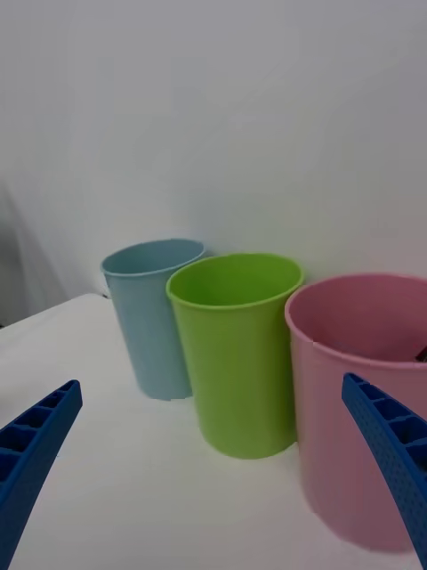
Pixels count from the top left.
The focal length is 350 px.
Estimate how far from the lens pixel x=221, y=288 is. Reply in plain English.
Pixel x=221, y=288 appears at a camera distance of 49.2 cm.

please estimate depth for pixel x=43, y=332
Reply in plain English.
The camera is separated from pixel x=43, y=332 by 83.0 cm.

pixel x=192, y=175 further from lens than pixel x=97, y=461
yep

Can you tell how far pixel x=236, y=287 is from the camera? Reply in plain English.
The range from the camera to pixel x=236, y=287 is 49.4 cm.

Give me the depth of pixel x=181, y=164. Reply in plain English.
The distance from the camera to pixel x=181, y=164 is 57.0 cm.

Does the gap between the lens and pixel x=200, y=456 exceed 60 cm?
nope

